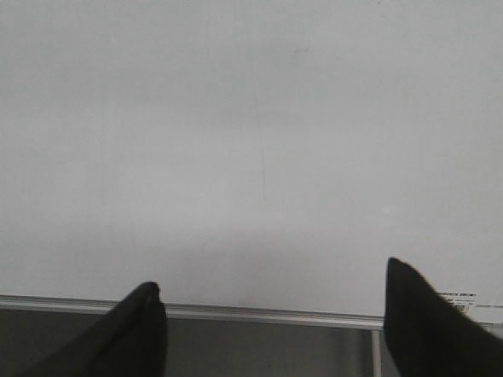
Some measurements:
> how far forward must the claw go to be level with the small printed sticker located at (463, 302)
223 mm
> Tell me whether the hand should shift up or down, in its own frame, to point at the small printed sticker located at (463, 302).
down
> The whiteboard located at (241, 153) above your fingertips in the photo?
yes
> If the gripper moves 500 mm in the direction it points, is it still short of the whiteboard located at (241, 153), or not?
no
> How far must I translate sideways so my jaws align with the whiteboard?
23 mm left
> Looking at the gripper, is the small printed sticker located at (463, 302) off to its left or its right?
right
